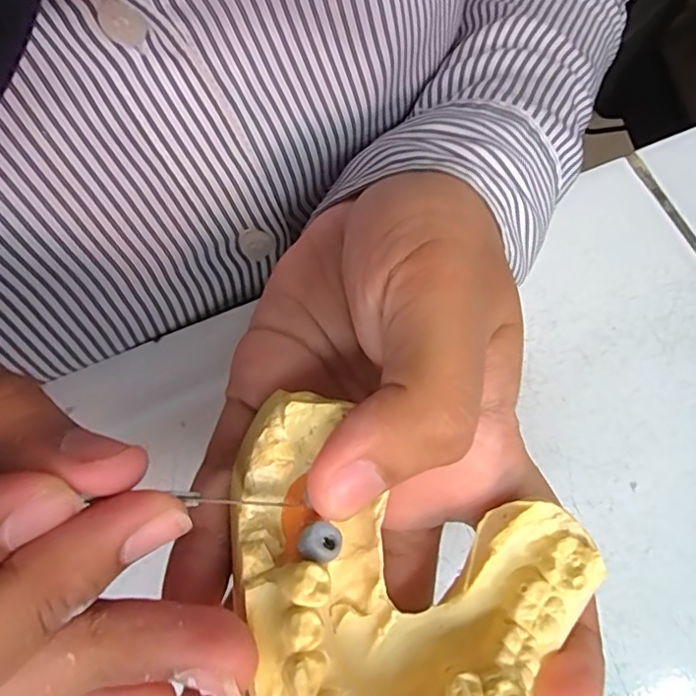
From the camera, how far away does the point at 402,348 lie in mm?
102

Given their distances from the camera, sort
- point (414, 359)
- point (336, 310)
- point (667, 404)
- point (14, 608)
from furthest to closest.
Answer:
point (667, 404) > point (336, 310) > point (414, 359) > point (14, 608)

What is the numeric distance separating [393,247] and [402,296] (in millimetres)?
12

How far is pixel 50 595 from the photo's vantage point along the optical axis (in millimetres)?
81

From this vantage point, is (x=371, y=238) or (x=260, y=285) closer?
(x=371, y=238)

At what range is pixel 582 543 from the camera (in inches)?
4.01

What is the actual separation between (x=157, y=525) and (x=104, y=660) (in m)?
0.020

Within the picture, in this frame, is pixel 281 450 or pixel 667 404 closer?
pixel 281 450

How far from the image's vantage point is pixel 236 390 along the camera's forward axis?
13.2 centimetres

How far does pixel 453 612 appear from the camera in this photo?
103 mm

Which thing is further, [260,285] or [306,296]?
[260,285]

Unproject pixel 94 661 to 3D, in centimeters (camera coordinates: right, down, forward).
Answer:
(-3.7, 4.6, 8.4)

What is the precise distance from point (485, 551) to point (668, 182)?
0.181m

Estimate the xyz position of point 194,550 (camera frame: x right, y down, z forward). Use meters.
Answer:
(-0.029, 0.039, 0.108)

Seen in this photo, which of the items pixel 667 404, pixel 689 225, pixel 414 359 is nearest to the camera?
pixel 414 359

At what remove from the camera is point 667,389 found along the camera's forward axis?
0.185m

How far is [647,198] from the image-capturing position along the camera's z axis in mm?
215

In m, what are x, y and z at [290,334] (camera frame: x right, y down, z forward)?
(-0.014, -0.003, 0.138)

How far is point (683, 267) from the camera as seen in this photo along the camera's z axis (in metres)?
0.203

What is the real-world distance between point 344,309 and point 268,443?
45mm

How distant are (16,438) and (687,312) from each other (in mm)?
207

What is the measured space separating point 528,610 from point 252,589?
49mm

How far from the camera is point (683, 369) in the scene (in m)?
0.188
